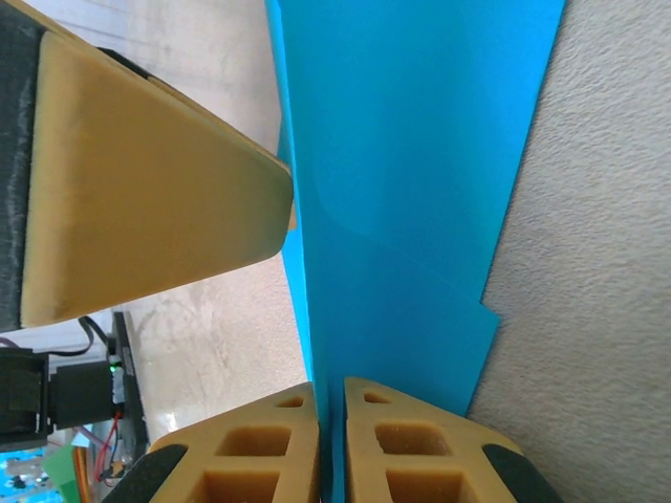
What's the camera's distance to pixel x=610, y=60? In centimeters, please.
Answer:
5.9 cm
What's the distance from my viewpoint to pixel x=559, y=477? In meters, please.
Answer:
0.065 m
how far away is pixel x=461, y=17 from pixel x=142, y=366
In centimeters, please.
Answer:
40.7 cm
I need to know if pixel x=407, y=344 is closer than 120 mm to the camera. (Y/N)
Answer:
Y
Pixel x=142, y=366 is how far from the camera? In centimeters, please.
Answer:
39.2 cm
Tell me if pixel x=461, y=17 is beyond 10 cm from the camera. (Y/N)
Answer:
N
